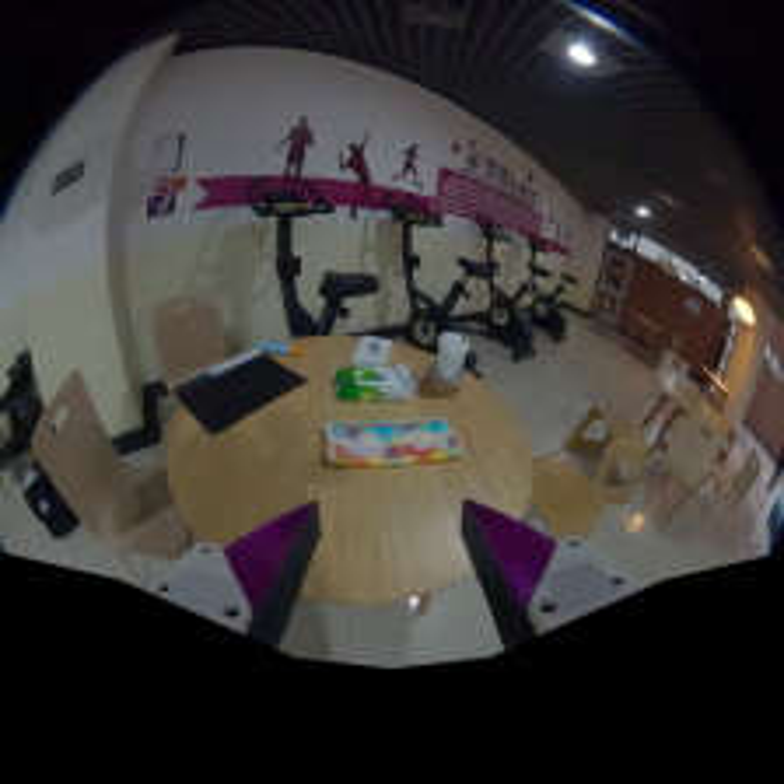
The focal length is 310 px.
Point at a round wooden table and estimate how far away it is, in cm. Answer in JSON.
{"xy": [281, 491], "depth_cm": 50.9}
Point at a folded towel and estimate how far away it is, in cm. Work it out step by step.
Position in the image: (390, 442)
Opposite edges: (327, 445), (457, 440)
Apparent span = √((457 - 327)² + (445 - 440)²) = 130 px
Actual span ≈ 28.4 cm
Depth = focal length × actual span / apparent span = 310 × 28.4 / 130 = 67.7 cm
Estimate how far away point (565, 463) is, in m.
1.177
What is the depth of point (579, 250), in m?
5.599
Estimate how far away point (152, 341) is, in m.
1.653
